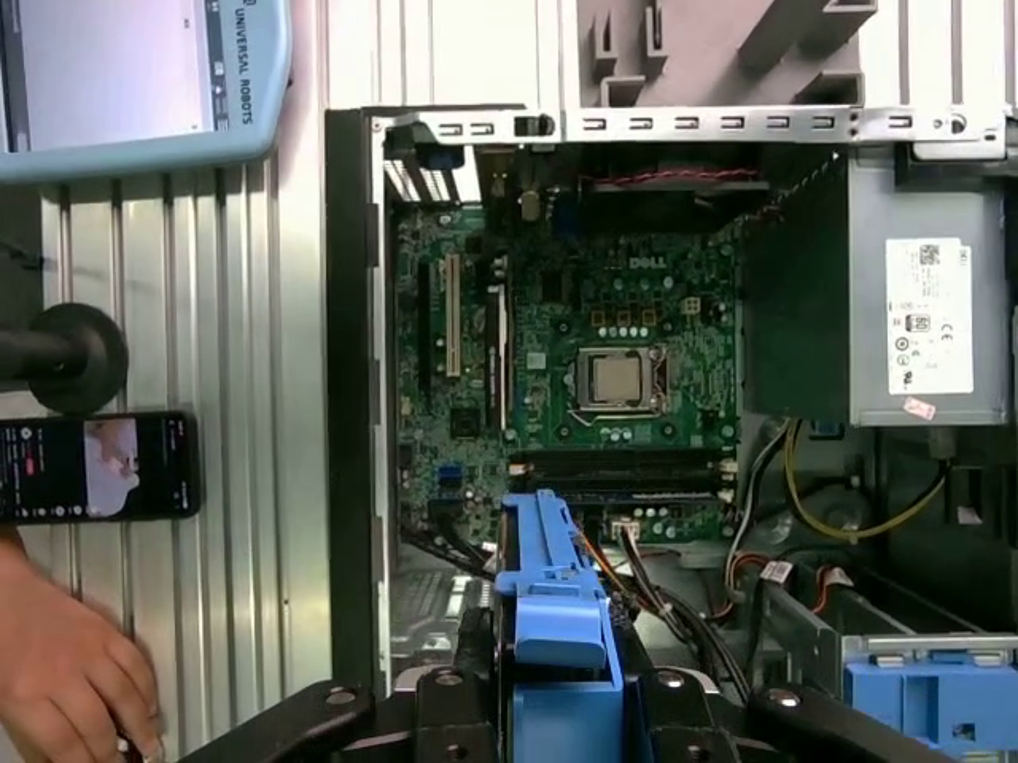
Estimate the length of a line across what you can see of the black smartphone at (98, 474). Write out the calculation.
Actual span: about 7.7 cm
Endpoints: (96, 417), (100, 520)
Apparent span = sqrt((100 - 96)^2 + (520 - 417)^2) = 103 px
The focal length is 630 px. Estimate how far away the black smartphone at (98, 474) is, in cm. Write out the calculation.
Depth = focal length * actual span / apparent span = 630 * 7.7 / 103 = 47.1 cm
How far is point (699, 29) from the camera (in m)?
0.459
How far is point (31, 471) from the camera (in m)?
0.463
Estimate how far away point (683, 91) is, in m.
0.460
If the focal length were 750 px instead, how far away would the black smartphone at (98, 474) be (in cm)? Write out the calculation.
Depth = focal length * actual span / apparent span = 750 * 7.7 / 103 = 56.1 cm
